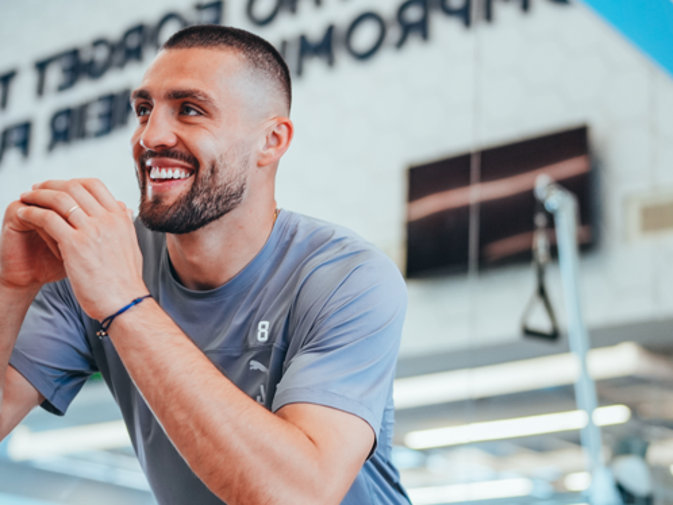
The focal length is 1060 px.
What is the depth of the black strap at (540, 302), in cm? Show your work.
Edge pixels: (537, 266), (555, 341)
Real size ≈ 23.4 cm
Size in pixels = √((555 - 537)² + (341 - 266)²) = 77 px
Distance from the camera = focal length · real size / size in pixels = 1060 · 23.4 / 77 = 322.1 cm
